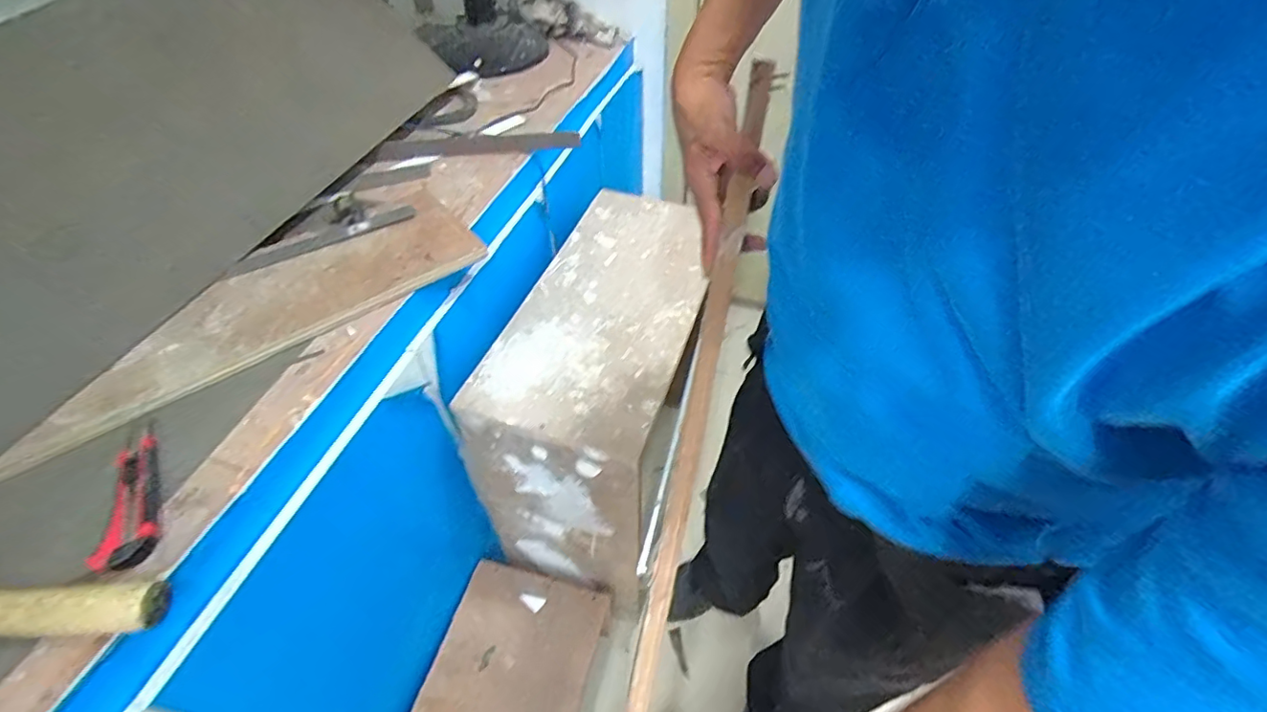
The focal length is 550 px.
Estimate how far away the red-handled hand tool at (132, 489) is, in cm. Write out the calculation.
Edges: (150, 423), (103, 573)
Real size across the view ≈ 15.1 cm
Apparent size = √((150 - 103)² + (573 - 423)²) = 157 px
Distance from the camera = focal length × real size / apparent size = 550 × 15.1 / 157 = 52.9 cm
